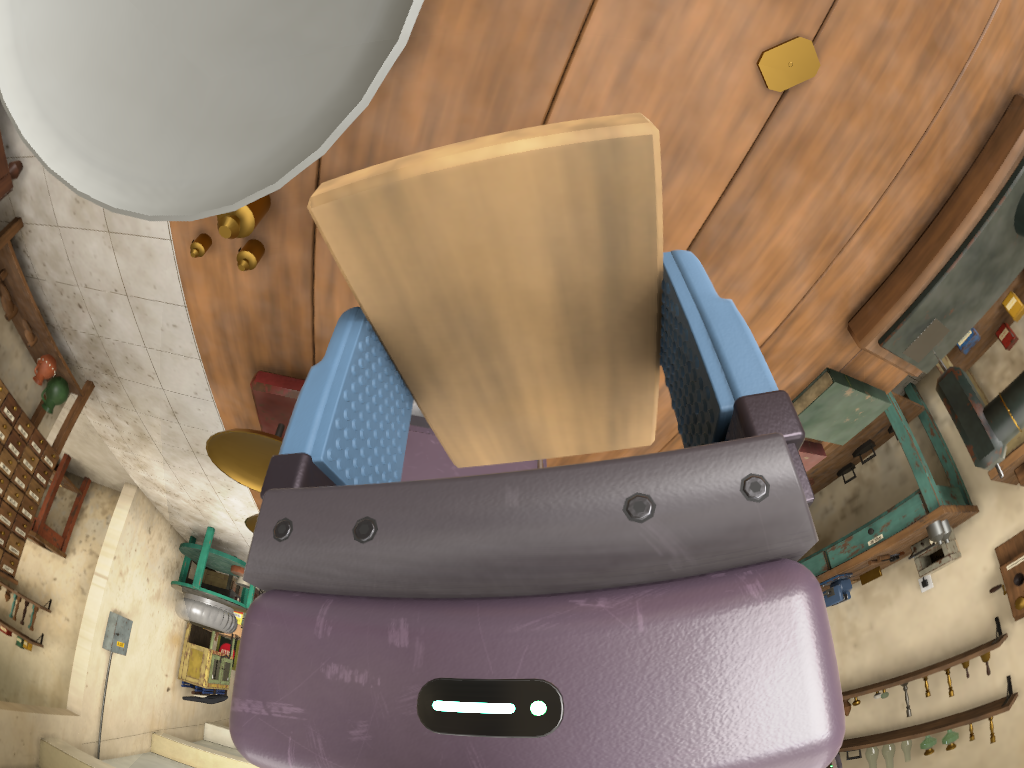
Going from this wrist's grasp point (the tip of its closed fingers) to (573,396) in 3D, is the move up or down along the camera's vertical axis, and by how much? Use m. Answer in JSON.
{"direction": "down", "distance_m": 0.021}

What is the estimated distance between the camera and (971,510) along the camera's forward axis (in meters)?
1.280

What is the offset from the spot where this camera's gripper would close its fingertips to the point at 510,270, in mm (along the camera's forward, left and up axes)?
(-25, 3, 10)

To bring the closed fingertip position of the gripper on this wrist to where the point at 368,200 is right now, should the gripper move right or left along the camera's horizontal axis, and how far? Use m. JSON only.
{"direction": "left", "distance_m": 0.034}

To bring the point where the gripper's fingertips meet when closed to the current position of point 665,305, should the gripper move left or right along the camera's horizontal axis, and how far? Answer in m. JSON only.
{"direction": "right", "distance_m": 0.038}

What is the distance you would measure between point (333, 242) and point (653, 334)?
0.088 metres

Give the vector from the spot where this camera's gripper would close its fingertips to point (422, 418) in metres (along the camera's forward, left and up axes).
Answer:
(0.420, 0.114, -0.060)

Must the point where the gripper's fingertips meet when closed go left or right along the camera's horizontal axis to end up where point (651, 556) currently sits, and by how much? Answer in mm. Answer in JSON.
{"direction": "right", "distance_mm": 16}

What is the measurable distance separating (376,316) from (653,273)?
0.073 m

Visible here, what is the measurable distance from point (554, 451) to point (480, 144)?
114 mm

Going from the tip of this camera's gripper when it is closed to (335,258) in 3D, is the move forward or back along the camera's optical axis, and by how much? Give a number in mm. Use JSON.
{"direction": "back", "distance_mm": 28}

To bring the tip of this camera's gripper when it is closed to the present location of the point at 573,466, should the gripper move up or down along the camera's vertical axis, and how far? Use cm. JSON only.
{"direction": "down", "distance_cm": 3.0}

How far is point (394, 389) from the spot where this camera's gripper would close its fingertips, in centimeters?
4.3

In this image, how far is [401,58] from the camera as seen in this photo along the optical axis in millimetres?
278

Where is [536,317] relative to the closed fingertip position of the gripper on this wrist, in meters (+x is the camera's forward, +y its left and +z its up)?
(-0.014, -0.004, 0.000)

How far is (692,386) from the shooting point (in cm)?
9.4

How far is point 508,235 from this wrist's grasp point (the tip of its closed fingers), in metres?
0.037

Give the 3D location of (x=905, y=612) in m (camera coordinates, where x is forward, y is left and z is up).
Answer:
(1.575, -2.191, -1.273)

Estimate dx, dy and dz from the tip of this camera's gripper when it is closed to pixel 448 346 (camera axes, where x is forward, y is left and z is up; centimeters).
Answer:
(-0.6, 2.1, -0.6)

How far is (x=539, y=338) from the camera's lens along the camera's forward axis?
0.122 metres
